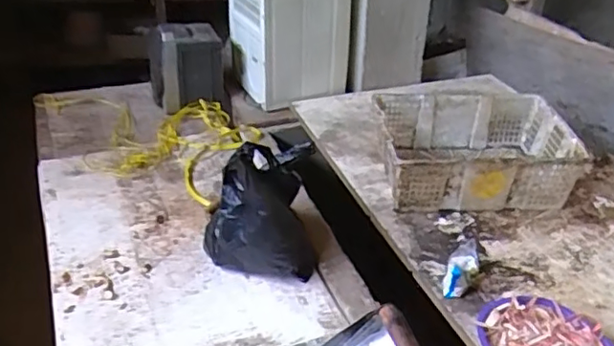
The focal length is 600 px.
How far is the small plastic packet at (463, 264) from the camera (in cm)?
124.4
